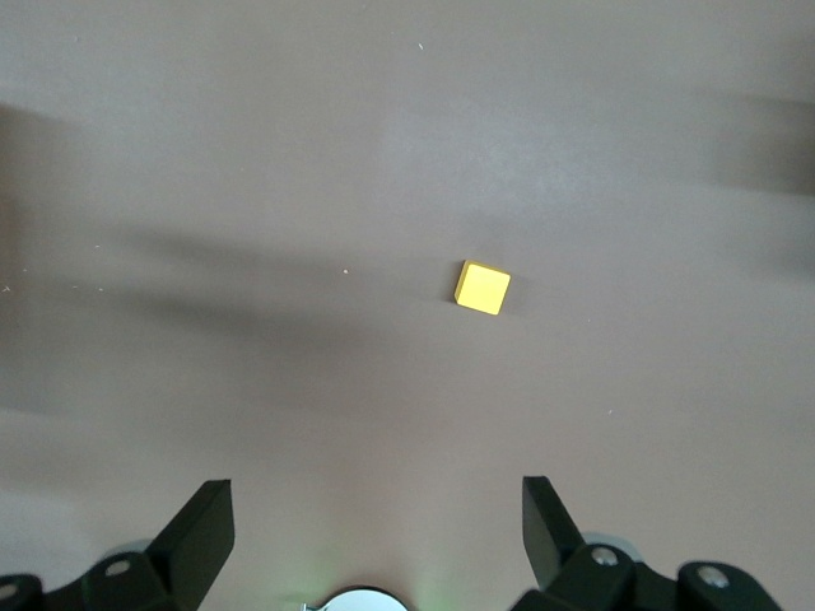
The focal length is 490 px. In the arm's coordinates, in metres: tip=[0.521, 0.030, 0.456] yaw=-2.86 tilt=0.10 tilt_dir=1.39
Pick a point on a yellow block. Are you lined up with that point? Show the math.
Yellow block: at (481, 283)
Going straight down, the gripper lands at: (414, 281)
Error right in the picture ≈ 0.079 m
Error up in the picture ≈ 0.004 m
Picture right, in the arm's axes = (cos(yaw), sin(yaw)) = (cos(-2.86), sin(-2.86)) = (-0.961, -0.278)
Picture up, in the arm's axes = (-sin(yaw), cos(yaw)) = (0.278, -0.961)
Move = error right × picture right + error up × picture up = 0.079 × (-0.961, -0.278) + 0.004 × (0.278, -0.961) = (-0.075, -0.026) m
New position = tip + move = (0.521, 0.030) + (-0.075, -0.026) = (0.446, 0.004) m
Length of the move = √((-0.075)² + (-0.026)²) = 0.079 m
Lined up (within 0.02 m)? 0.079 ≥ 0.02, so no
